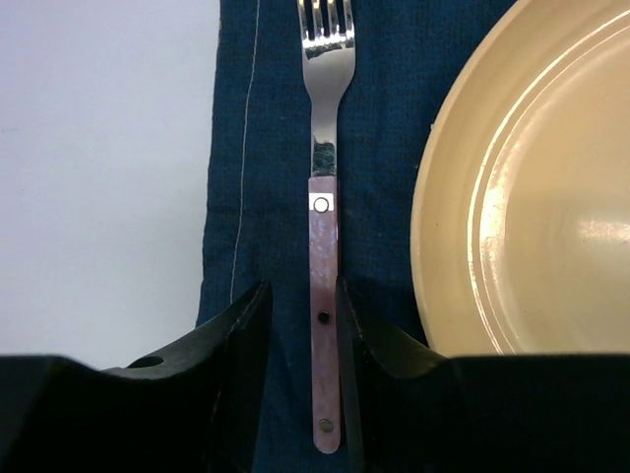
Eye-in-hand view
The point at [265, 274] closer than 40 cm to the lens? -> yep
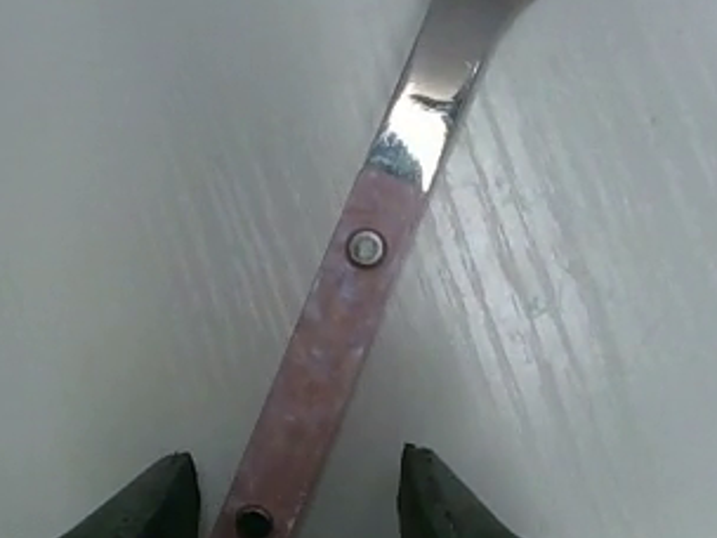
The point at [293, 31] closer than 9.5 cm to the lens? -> nope
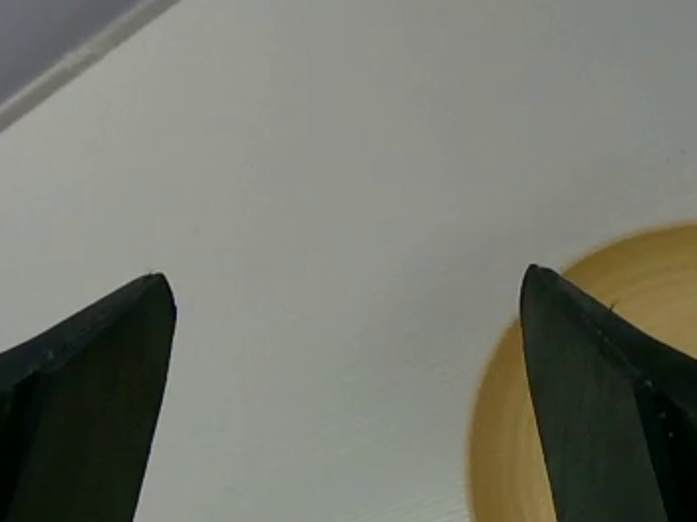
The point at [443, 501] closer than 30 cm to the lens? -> nope
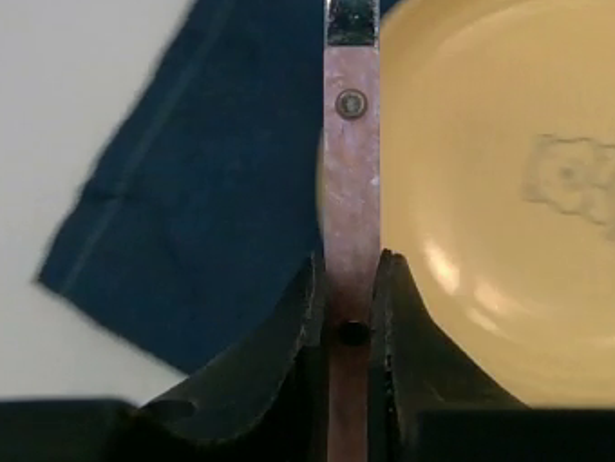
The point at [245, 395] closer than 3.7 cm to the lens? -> nope
